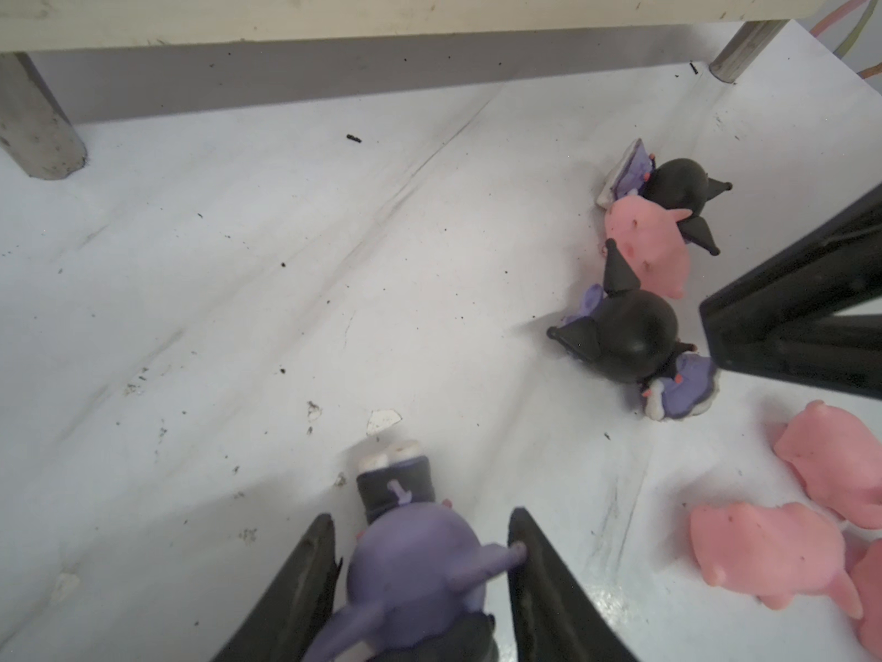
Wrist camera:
sideways and up-down end effector shift to the chrome leg at (12,114): left by 13.7 centimetres, then up by 9.0 centimetres
measured depth of the purple figurine at (415,566): 8.6 centimetres
the purple figurine at (415,566) left-right offset relative to the gripper: left by 0.1 centimetres
